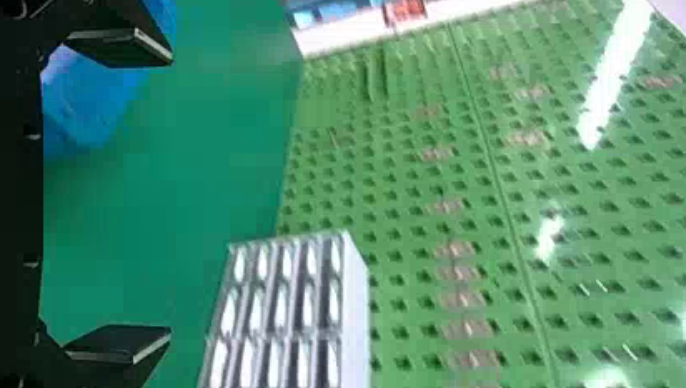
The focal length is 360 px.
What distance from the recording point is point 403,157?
857mm

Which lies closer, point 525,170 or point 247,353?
point 247,353

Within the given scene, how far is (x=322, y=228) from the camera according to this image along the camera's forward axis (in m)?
0.798

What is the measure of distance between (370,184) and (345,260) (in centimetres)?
31.3

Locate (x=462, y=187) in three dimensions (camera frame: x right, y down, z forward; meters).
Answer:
(0.253, -0.014, 0.764)

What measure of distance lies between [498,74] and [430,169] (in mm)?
357

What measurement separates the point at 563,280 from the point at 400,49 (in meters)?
0.833

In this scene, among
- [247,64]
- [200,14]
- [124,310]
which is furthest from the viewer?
[247,64]

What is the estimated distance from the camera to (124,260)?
42.7 cm

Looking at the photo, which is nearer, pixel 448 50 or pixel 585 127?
pixel 585 127

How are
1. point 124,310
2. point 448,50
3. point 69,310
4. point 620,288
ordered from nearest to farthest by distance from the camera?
point 69,310 → point 124,310 → point 620,288 → point 448,50

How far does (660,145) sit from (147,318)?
93.2 cm

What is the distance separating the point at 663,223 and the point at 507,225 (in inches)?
9.73

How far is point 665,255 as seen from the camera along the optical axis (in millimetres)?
576

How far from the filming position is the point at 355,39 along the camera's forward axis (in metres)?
1.466

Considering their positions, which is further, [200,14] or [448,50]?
[448,50]

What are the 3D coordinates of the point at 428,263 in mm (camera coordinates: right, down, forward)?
(163, 133, 680)

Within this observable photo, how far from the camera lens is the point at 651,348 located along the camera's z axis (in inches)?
19.95

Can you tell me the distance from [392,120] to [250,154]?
1.259 ft

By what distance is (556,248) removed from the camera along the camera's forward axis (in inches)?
24.73

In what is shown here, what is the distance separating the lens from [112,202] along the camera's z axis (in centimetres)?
42.5

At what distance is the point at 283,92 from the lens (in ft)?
3.395

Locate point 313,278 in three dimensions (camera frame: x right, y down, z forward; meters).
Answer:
(-0.045, 0.131, 0.553)
